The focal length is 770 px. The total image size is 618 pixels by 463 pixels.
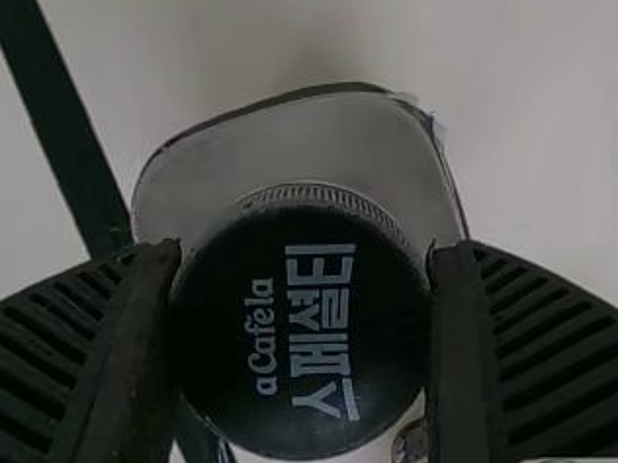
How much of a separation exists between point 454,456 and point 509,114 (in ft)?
0.684

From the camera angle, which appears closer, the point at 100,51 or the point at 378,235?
the point at 378,235

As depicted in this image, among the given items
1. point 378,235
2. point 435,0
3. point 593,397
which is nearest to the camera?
point 593,397

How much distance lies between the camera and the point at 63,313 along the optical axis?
0.104 meters

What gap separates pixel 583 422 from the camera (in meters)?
0.078

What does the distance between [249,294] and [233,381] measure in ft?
0.045

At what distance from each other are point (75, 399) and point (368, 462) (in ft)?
0.733

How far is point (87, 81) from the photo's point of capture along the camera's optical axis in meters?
0.275

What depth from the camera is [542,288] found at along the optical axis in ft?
0.339

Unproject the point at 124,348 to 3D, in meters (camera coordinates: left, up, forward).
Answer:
(0.023, -0.014, 0.096)

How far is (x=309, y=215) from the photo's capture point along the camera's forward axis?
0.105m

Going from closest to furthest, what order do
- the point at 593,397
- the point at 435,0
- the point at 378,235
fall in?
the point at 593,397 < the point at 378,235 < the point at 435,0

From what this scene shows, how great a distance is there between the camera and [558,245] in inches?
10.75

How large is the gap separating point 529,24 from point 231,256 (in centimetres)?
19.1

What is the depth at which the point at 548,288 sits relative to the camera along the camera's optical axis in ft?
0.338

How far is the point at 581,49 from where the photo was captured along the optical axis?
0.260 metres

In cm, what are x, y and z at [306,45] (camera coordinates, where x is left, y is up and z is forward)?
(0.1, 6.5, 26.7)

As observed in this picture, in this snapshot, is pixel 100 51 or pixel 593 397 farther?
pixel 100 51

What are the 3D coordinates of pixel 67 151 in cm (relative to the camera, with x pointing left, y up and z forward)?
(8.6, 2.9, 28.0)

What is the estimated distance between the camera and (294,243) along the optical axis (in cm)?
10.6

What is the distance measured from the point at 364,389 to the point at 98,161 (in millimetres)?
195

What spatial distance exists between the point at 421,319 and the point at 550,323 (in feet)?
0.060

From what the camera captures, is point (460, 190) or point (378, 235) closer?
point (378, 235)
